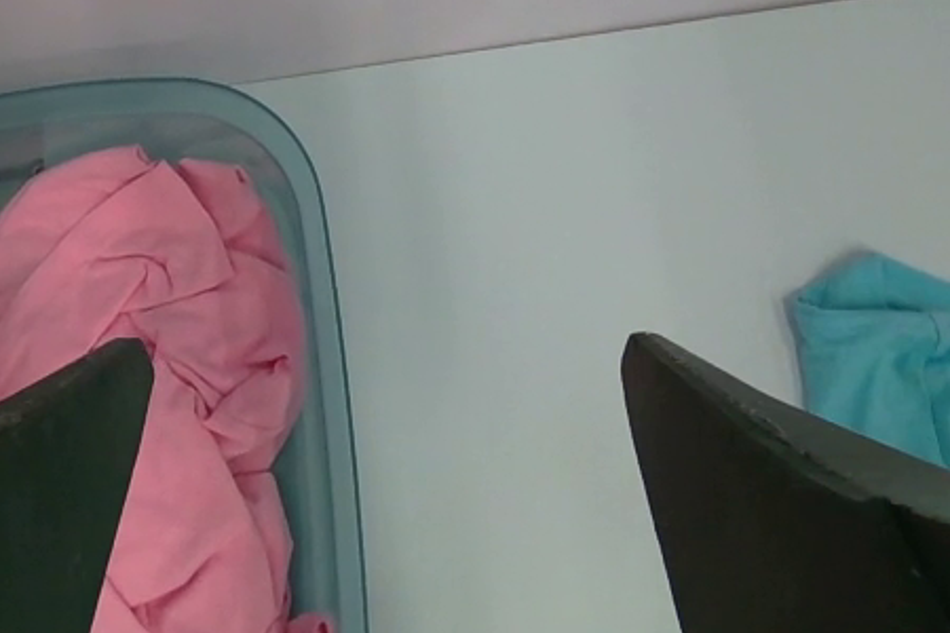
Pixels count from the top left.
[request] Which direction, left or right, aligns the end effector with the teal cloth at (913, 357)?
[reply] I'd say right.
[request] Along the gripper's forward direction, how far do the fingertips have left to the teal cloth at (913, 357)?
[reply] Around 13.7 cm forward.
